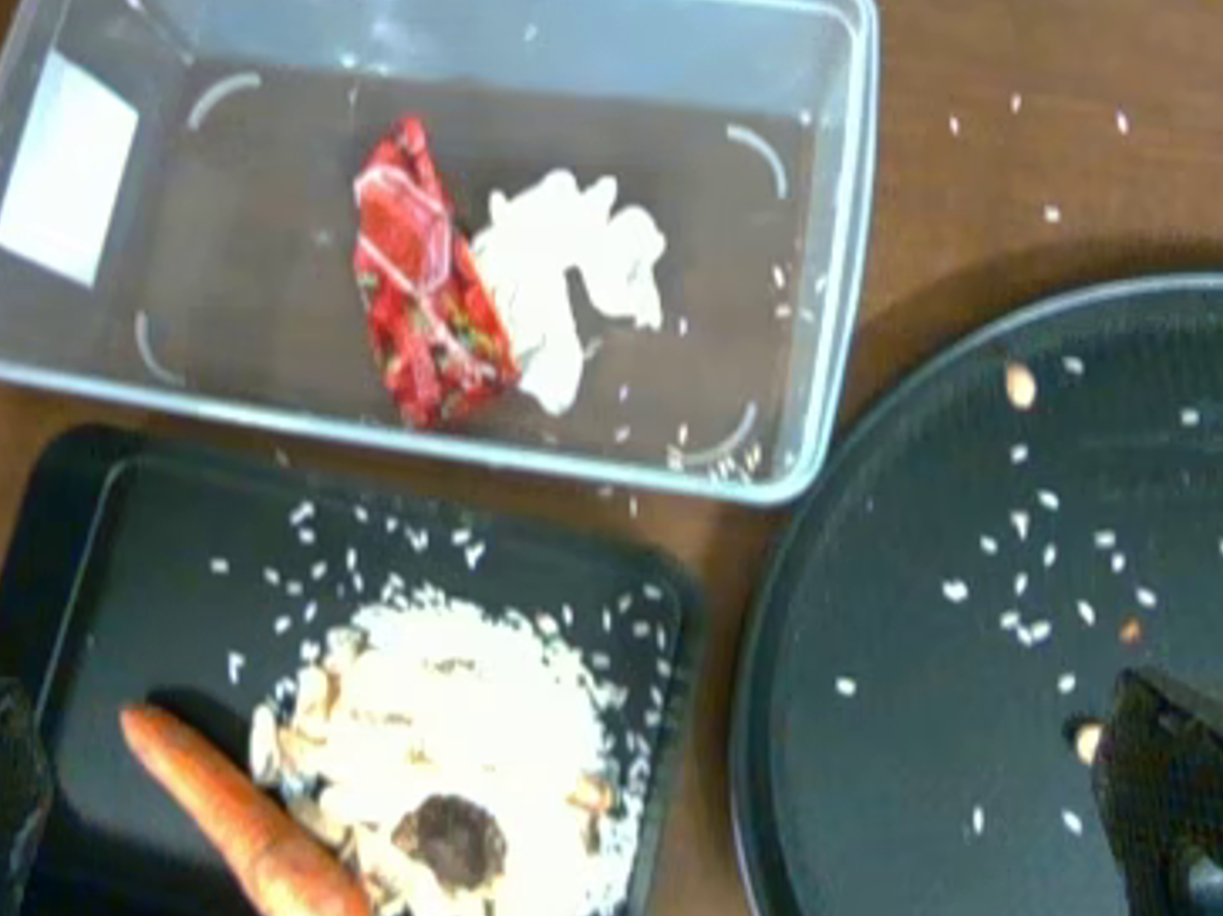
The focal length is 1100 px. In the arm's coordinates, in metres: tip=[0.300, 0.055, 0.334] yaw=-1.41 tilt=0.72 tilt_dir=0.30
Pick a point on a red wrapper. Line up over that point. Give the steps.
Red wrapper: pixel (446, 362)
Spot straight below the gripper: (677, 655)
Offset right in the image ≈ -0.094 m
Offset up in the image ≈ 0.116 m
Image right, in the arm's axes = (cos(yaw), sin(yaw)) = (cos(-1.41), sin(-1.41)) = (0.160, -0.987)
Image up, in the arm's axes = (-sin(yaw), cos(yaw)) = (0.987, 0.160)
Move = offset right · image right + offset up · image up = -0.094 · (0.160, -0.987) + 0.116 · (0.987, 0.160) = (0.099, 0.111) m
New position = tip + move = (0.300, 0.055) + (0.099, 0.111) = (0.399, 0.166) m
Distance to move = √(0.099² + 0.111²) = 0.149 m
Lined up to begin with (within 0.02 m)? 0.149 ≥ 0.02, so no
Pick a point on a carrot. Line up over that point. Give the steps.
Carrot: pixel (301, 890)
Spot straight below the gripper: (677, 655)
Offset right in the image ≈ -0.134 m
Offset up in the image ≈ -0.084 m
Image right, in the arm's axes = (cos(yaw), sin(yaw)) = (cos(-1.41), sin(-1.41)) = (0.160, -0.987)
Image up, in the arm's axes = (-sin(yaw), cos(yaw)) = (0.987, 0.160)
Move = offset right · image right + offset up · image up = -0.134 · (0.160, -0.987) + (-0.084) · (0.987, 0.160) = (-0.104, 0.119) m
New position = tip + move = (0.300, 0.055) + (-0.104, 0.119) = (0.196, 0.174) m
Distance to move = √((-0.104)² + 0.119²) = 0.158 m
Lined up to begin with (within 0.02 m)? 0.158 ≥ 0.02, so no
